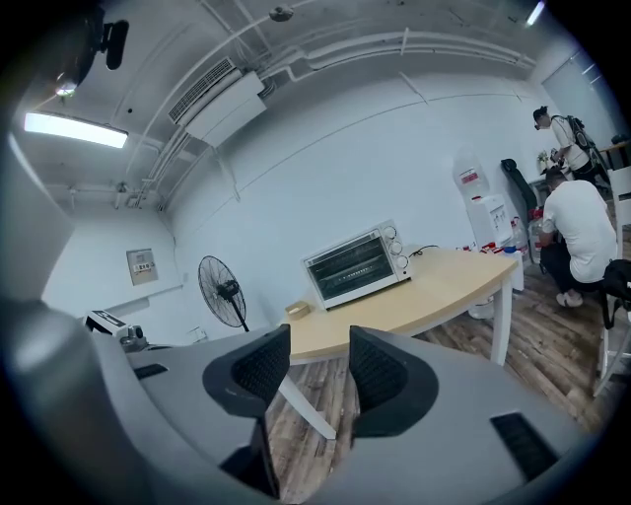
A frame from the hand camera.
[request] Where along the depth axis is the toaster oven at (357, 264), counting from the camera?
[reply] That's 617 mm.
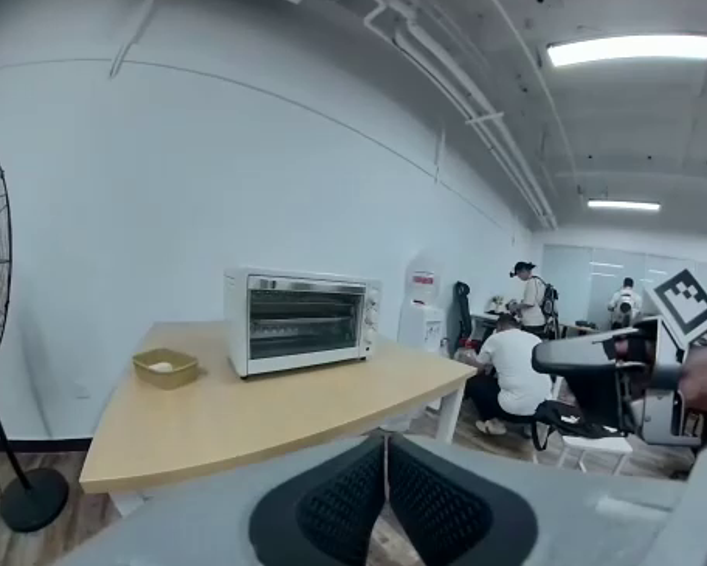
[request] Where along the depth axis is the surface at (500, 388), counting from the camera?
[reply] That's 1350 mm.
